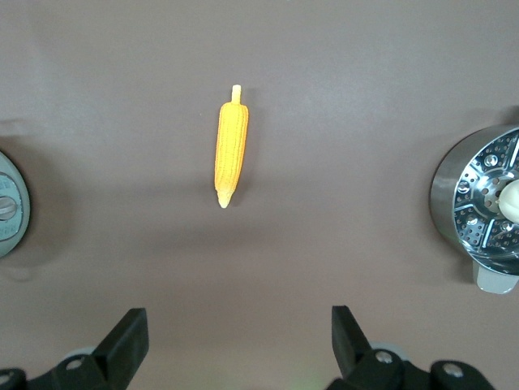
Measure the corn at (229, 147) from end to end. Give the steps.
Real span ≈ 21.0 cm
Endpoints: (223, 207), (237, 85)
Span in pixels = √((237 - 223)² + (207 - 85)²) = 123 px
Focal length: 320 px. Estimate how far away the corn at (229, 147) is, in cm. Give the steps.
Distance from the camera = focal length × real span / span in pixels = 320 × 21.0 / 123 = 54.6 cm
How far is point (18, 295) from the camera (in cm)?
65.7
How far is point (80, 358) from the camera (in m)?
0.111
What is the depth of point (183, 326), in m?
0.642
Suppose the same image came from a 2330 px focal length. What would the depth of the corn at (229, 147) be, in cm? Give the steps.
Distance from the camera = focal length × real span / span in pixels = 2330 × 21.0 / 123 = 397.8 cm
